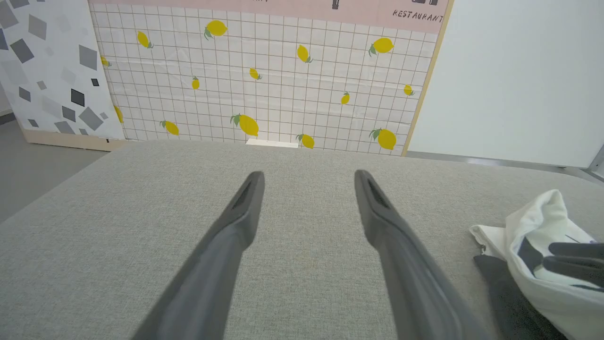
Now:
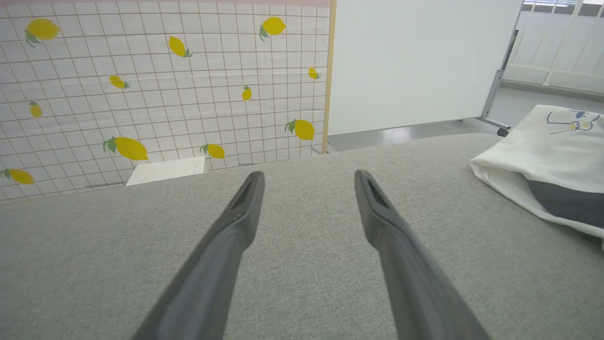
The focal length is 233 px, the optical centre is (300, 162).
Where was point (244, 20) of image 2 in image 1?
[359, 38]
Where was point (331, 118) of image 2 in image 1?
[415, 134]
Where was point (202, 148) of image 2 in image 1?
[298, 136]
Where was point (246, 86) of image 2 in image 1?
[346, 92]
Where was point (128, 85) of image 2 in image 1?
[260, 77]
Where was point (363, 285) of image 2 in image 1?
[425, 231]
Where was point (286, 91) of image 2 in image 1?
[379, 102]
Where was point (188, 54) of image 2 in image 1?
[309, 60]
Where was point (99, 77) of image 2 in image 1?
[243, 68]
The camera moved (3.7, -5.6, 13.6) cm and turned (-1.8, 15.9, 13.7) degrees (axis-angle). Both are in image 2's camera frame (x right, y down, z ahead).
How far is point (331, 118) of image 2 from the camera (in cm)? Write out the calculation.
Same point in image 1: (415, 134)
Lens distortion: small
Corrected for the turn = (415, 134) rotated by (1.8, -15.9, -13.7) degrees = (334, 112)
Parallax in y = 112 - 118 = -6 px, too small to triangulate
Estimated depth ~ 111.6 cm
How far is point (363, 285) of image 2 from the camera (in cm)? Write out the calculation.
Same point in image 1: (425, 231)
Lens distortion: small
Corrected for the turn = (425, 231) rotated by (1.8, -15.9, -13.7) degrees = (361, 196)
Parallax in y = 196 - 285 = -89 px
Pixels from centre = 196 - 162 = 34 px
Depth = (focal length * move down - pixels from centre * move ahead) / parallax = (233 * (-5.6) - 34 * 13.6) / (-89) = (-1304.8 - 462.4) / (-89) = -1767.2 / (-89) = 19.9 cm
